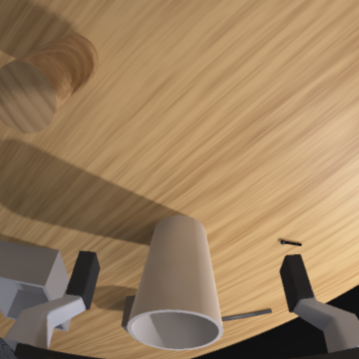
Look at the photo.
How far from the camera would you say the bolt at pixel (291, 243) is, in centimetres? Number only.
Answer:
27.5
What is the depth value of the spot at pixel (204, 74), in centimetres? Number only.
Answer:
19.0
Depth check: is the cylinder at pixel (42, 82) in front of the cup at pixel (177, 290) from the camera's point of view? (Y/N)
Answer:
Y
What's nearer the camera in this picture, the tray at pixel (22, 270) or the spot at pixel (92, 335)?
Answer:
tray at pixel (22, 270)
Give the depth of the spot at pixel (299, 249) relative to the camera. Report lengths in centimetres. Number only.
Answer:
28.5
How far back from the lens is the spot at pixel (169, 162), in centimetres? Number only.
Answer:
23.1
